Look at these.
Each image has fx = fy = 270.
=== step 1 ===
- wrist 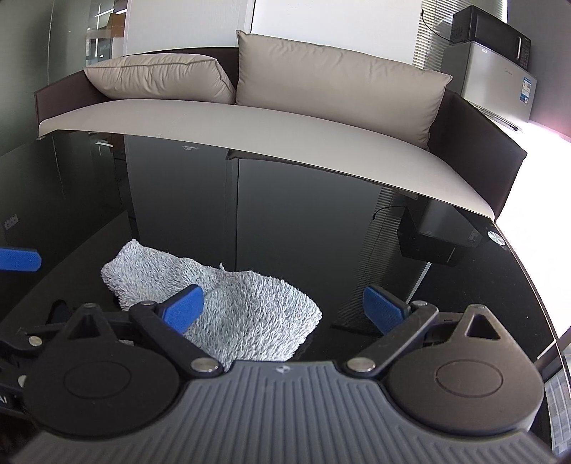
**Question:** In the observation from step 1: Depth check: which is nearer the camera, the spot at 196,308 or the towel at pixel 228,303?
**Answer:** The spot at 196,308

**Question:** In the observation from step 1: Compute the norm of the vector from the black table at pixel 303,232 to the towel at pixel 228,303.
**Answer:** Around 5.3 inches

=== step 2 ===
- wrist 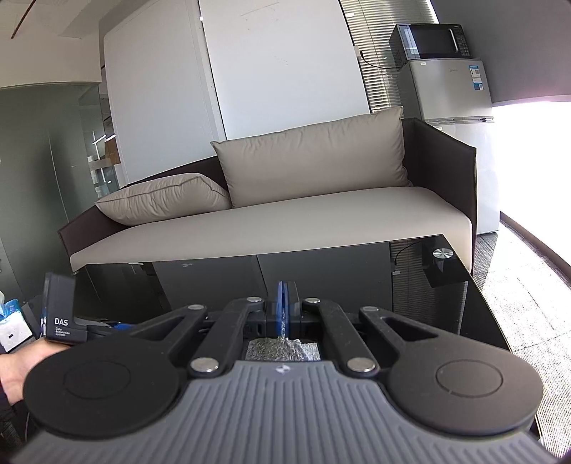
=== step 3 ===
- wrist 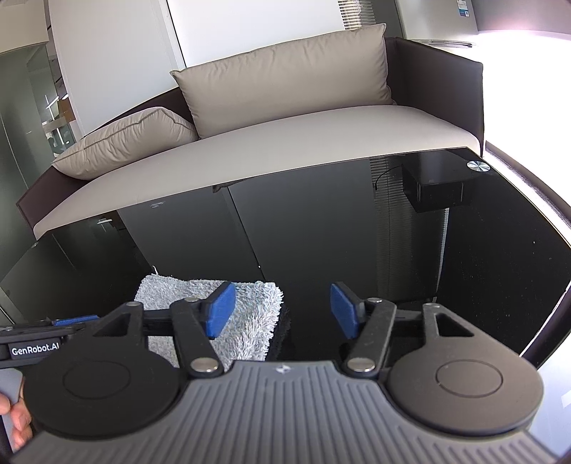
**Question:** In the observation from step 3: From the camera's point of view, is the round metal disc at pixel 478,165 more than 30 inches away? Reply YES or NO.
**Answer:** NO

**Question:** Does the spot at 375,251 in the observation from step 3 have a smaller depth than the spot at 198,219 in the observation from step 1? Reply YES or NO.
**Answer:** YES

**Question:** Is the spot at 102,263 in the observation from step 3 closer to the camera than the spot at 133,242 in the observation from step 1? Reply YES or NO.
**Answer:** NO

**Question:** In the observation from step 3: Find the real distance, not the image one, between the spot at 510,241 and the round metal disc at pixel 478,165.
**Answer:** Around 7.1 inches

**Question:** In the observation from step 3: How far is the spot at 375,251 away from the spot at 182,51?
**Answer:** Around 61.1 inches

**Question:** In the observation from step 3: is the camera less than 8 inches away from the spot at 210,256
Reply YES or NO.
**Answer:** NO

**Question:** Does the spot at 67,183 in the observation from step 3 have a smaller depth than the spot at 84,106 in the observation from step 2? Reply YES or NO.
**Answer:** YES

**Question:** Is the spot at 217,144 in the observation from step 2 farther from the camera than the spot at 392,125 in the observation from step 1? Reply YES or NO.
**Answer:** YES

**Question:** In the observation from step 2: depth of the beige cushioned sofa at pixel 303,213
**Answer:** Around 36.6 inches

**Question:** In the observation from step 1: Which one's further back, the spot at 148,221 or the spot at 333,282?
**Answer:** The spot at 148,221

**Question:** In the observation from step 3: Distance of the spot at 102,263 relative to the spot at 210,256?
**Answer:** Around 8.5 inches

